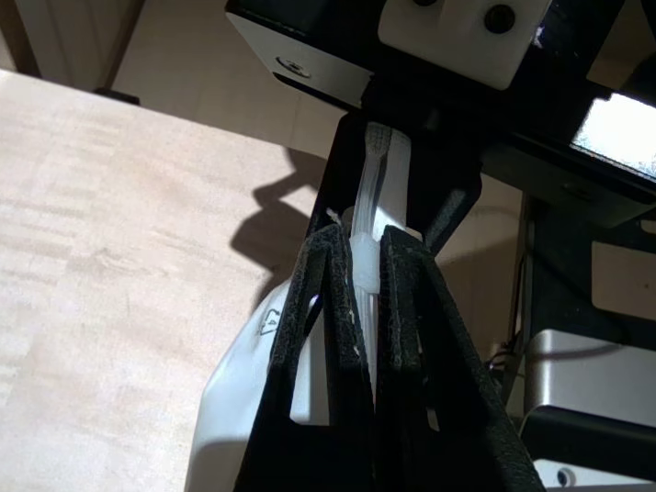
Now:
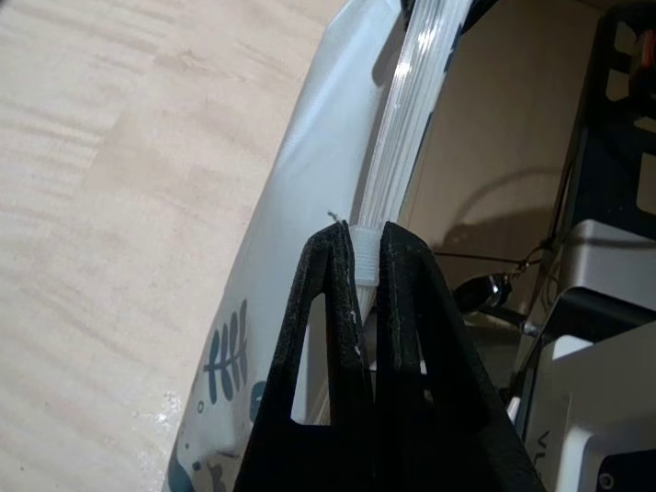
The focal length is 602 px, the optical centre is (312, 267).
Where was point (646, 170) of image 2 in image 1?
[597, 260]
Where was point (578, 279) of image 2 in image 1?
[544, 396]
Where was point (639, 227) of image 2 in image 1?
[596, 330]
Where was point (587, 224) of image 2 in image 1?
[546, 334]
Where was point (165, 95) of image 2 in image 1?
[82, 305]
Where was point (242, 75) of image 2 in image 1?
[164, 268]
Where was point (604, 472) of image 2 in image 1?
out of view
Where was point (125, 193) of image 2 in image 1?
[46, 431]
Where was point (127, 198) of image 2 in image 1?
[49, 437]
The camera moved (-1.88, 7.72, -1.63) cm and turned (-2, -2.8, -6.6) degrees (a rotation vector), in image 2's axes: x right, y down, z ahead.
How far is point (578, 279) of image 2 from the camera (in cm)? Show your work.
Match in image 1: (544, 396)
Lens distortion: small
Without the rotation = (544, 396) rotated by (2, 2.8, 6.6) degrees = (561, 404)
Shift in y = 404 - 279 = 125 px
Pixels from centre = 404 - 267 = 137 px
Depth = (focal length * move down - pixels from centre * move ahead) / shift = (602 * 7.72 - 137 * (-1.63)) / 125 = (4647.44 - (-223.31)) / 125 = 4870.75 / 125 = 39.0 cm
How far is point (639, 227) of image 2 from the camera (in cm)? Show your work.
Match in image 1: (596, 330)
Lens distortion: small
Without the rotation = (596, 330) rotated by (2, 2.8, 6.6) degrees = (623, 345)
Shift in y = 345 - 227 = 118 px
Pixels from centre = 345 - 267 = 78 px
Depth = (focal length * move down - pixels from centre * move ahead) / shift = (602 * 7.72 - 78 * (-1.63)) / 118 = (4647.44 - (-127.14)) / 118 = 4774.58 / 118 = 40.5 cm
